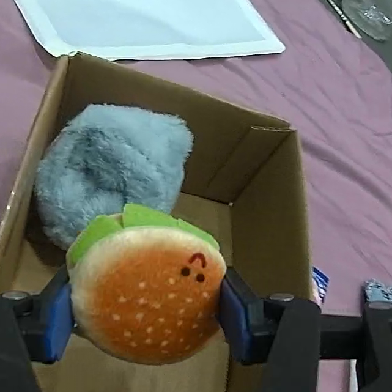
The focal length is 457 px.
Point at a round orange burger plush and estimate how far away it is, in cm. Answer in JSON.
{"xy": [148, 299], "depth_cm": 12.1}
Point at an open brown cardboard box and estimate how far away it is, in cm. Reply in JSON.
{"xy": [268, 182], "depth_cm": 29.3}
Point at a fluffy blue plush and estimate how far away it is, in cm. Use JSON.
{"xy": [115, 177], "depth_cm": 23.8}
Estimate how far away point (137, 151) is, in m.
0.24
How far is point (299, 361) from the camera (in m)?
0.07
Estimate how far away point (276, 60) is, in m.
0.50
